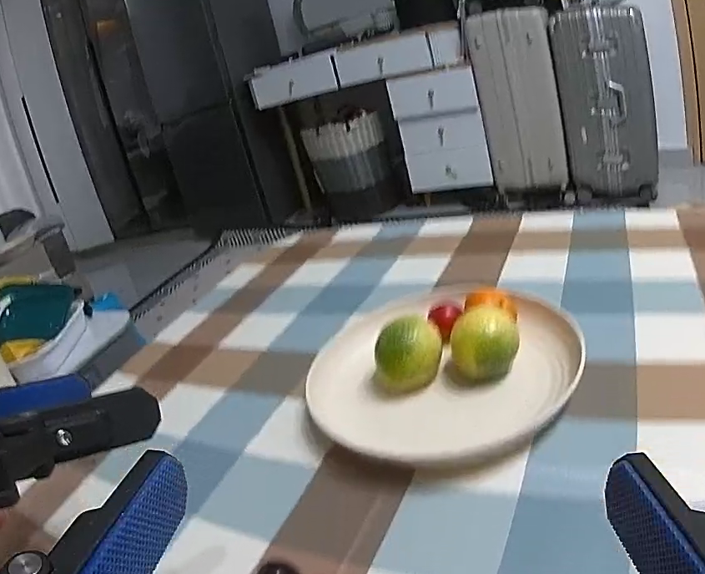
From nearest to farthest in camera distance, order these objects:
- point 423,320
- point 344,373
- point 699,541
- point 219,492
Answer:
point 699,541, point 219,492, point 423,320, point 344,373

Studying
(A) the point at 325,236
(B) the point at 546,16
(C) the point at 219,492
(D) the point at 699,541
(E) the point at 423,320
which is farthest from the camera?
(B) the point at 546,16

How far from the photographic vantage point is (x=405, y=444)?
1.027 feet

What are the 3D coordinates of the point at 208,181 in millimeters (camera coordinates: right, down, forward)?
(-712, -521, 2435)

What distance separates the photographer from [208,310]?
606 millimetres

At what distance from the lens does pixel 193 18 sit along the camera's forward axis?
2020mm

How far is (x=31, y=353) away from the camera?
2.549 ft

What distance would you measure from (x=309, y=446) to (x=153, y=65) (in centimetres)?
243.5

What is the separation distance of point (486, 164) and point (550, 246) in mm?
1462

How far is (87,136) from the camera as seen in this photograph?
2.782 meters

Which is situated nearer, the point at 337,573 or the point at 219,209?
the point at 337,573

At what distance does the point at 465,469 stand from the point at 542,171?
5.722ft

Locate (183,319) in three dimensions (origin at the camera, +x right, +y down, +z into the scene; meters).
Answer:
(-0.208, 0.038, 0.603)

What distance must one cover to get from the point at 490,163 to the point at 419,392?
5.568 ft

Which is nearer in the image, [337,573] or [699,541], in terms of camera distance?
[699,541]

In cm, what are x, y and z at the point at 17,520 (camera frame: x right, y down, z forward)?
(-28.6, 18.7, 32.9)

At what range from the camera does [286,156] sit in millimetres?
2428

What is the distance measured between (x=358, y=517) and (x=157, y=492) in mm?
202

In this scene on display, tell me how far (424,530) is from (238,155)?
2.244m

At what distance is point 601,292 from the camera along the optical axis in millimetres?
418

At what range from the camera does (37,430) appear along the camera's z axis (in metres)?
0.133

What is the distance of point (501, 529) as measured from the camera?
23.8 cm

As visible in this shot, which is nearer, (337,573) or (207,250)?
(337,573)
